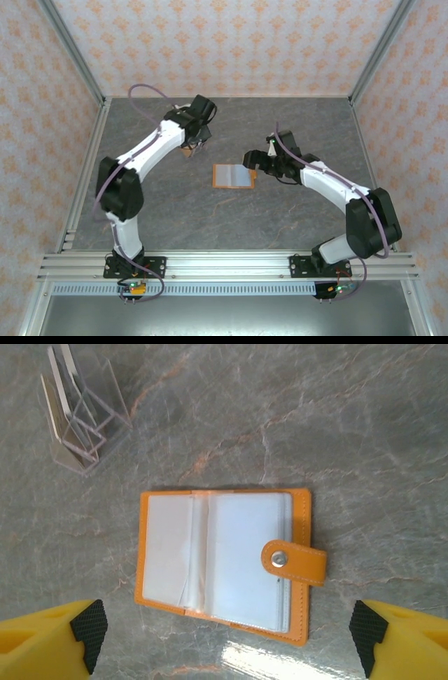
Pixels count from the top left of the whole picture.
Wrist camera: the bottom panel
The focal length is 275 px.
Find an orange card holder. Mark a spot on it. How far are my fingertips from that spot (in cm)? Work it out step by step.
Where the fingertips would meet: pixel (227, 612), depth: about 9.3 cm
Orange card holder: pixel (224, 561), depth: about 20.7 cm
Ahead = object depth - fingertip depth = 20.7 - 9.3 = 11.4 cm
Right of the fingertips: about -0.2 cm
Down from the fingertips: about 0.4 cm
Distance = sqrt(ahead^2 + right^2 + down^2) = sqrt(11.4^2 + (-0.2)^2 + 0.4^2) = 11.4 cm
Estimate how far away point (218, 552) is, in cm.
21.0
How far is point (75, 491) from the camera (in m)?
0.34
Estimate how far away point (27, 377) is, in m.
0.43
